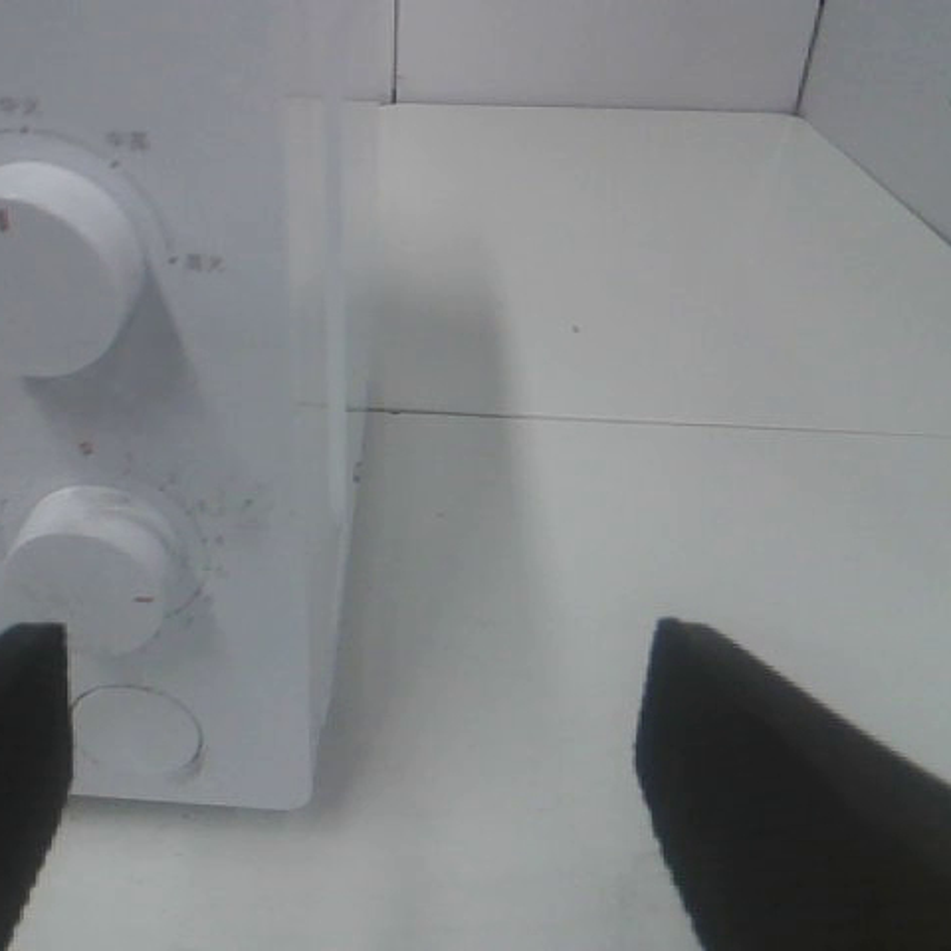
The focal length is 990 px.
[request] After going 0.47 m forward, am I still short of the microwave at column 611, row 421? Yes or no?
[reply] No
[request] Relative to my fingertips, how far to the side is the microwave at column 611, row 421, in m?
[reply] Right by 0.135 m
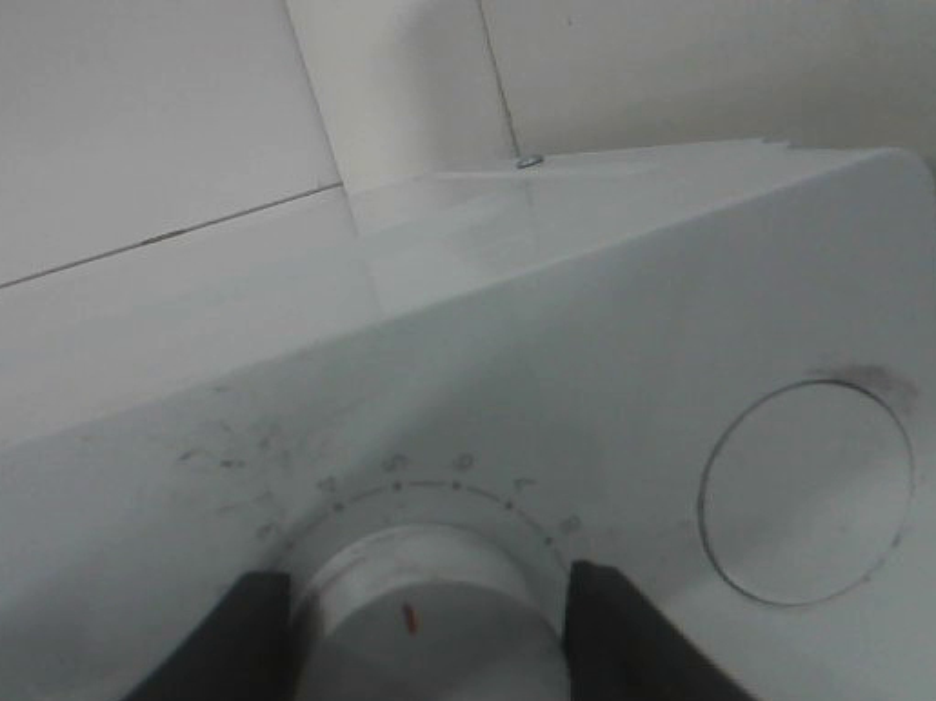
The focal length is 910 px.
[request] After going 0.04 m forward, am I still short of the flat round button at column 804, row 494? Yes or no?
[reply] No
[request] Relative to my fingertips, how far to the side is the flat round button at column 804, row 494, in m?
[reply] Right by 0.057 m
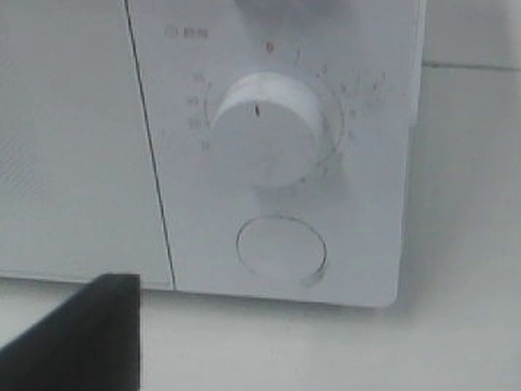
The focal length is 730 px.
[request] After going 0.08 m forward, am I still short of the round button at column 280, row 247? Yes or no?
[reply] Yes
[request] Relative to my fingertips, how far to the side is the round button at column 280, row 247, in m?
[reply] Left by 0.024 m
